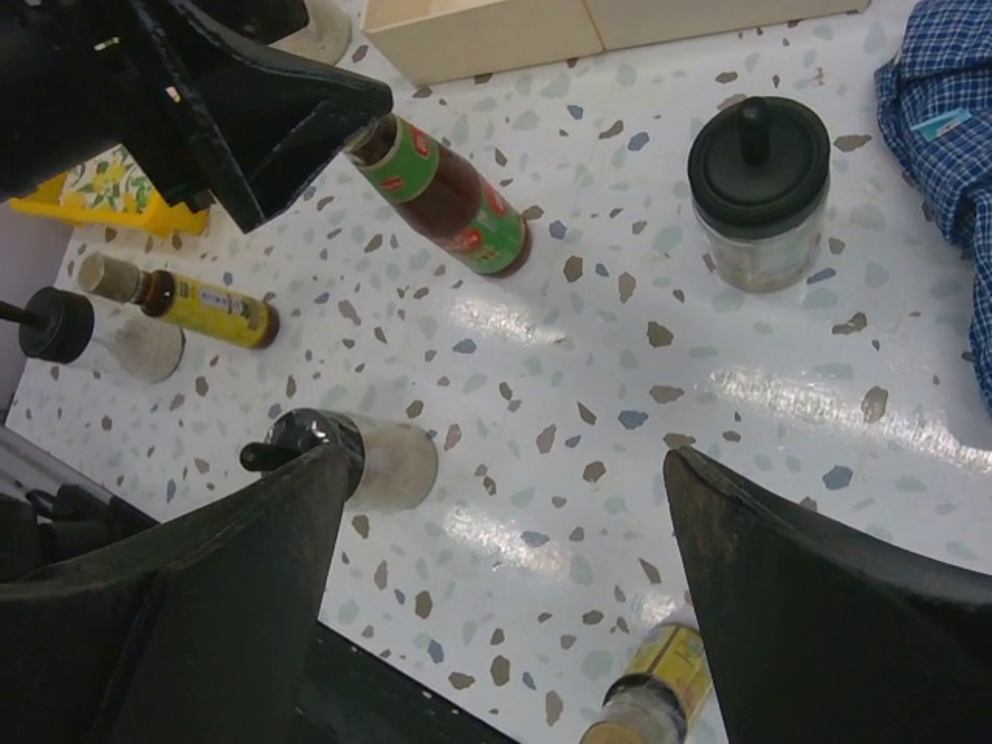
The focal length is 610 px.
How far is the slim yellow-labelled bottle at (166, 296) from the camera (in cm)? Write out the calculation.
Real span ≈ 15.3 cm
Opposite edges: (81, 270), (278, 331)
Span in pixels = √((278 - 81)² + (331 - 270)²) = 206 px
Depth = focal length × real span / span in pixels = 610 × 15.3 / 206 = 45.3 cm
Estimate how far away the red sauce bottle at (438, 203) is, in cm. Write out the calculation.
Real span ≈ 4.9 cm
Opposite edges: (414, 228), (473, 169)
Span in pixels = √((473 - 414)² + (228 - 169)²) = 83 px
Depth = focal length × real span / span in pixels = 610 × 4.9 / 83 = 36.0 cm
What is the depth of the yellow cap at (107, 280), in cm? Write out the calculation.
Real span ≈ 2.7 cm
Opposite edges: (102, 297), (115, 259)
Span in pixels = √((115 - 102)² + (297 - 259)²) = 40 px
Depth = focal length × real span / span in pixels = 610 × 2.7 / 40 = 41.2 cm
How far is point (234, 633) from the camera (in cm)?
8.8
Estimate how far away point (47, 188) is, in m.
0.65
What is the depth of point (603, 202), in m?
0.43
